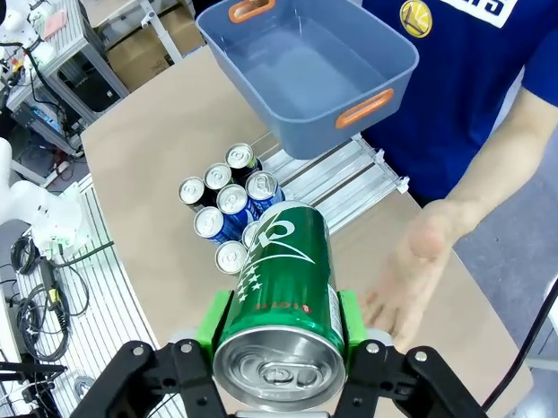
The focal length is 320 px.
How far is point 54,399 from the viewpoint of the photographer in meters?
0.700

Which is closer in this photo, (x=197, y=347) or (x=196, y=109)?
(x=197, y=347)

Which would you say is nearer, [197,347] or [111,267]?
[197,347]

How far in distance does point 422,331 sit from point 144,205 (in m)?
0.651

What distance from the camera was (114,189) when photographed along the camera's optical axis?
744 millimetres

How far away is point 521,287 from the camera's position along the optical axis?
4.159 feet

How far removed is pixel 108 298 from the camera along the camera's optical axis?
79.0 cm

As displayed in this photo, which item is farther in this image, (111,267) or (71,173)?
(71,173)

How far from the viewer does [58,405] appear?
692mm

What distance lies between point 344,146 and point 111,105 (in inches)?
68.14

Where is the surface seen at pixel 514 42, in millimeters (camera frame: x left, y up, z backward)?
(-324, 232, -316)

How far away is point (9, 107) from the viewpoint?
1.261m

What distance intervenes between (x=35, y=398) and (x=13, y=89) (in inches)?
63.03

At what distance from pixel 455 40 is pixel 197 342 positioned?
0.491 meters

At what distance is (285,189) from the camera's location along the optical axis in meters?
0.661

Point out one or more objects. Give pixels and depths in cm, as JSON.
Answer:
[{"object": "green can", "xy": [283, 300], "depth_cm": 11.0}]

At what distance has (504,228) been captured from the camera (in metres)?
1.384

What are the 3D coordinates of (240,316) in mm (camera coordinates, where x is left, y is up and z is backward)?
(13, -37, -107)
